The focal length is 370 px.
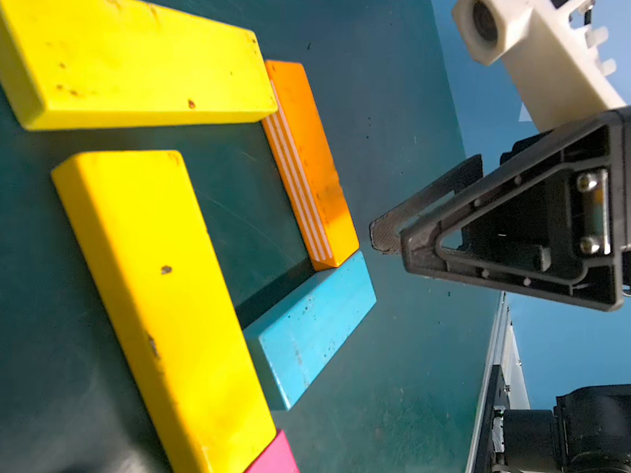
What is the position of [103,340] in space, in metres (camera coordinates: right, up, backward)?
(-0.054, -0.025, -0.099)

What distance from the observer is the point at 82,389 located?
3.64 inches

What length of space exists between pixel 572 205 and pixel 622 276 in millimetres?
34

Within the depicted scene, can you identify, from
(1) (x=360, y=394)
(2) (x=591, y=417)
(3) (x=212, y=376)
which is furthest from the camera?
(2) (x=591, y=417)

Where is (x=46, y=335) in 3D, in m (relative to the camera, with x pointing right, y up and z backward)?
(-0.061, -0.022, -0.090)

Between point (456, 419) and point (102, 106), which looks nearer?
point (102, 106)

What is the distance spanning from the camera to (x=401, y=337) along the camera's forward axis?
0.245 m

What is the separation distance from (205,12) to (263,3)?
4.1 centimetres

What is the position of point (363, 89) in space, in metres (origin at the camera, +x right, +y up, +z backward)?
(0.034, 0.091, -0.260)

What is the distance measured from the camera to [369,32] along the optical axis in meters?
0.287

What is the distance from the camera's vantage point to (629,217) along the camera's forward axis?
0.124 meters

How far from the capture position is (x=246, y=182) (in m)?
0.152

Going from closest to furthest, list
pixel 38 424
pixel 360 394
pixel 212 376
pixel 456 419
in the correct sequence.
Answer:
pixel 38 424 → pixel 212 376 → pixel 360 394 → pixel 456 419

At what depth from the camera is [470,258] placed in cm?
14.1

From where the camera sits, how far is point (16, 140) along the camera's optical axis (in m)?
0.094

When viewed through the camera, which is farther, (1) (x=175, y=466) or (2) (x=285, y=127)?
(2) (x=285, y=127)

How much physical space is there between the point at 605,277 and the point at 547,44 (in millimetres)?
94

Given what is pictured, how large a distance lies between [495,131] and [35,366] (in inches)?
22.35

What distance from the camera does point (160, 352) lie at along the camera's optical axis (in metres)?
0.096

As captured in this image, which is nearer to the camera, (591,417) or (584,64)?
(584,64)

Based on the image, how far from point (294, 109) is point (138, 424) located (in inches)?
4.81

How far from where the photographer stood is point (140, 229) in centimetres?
9.8

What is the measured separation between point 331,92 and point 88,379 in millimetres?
181
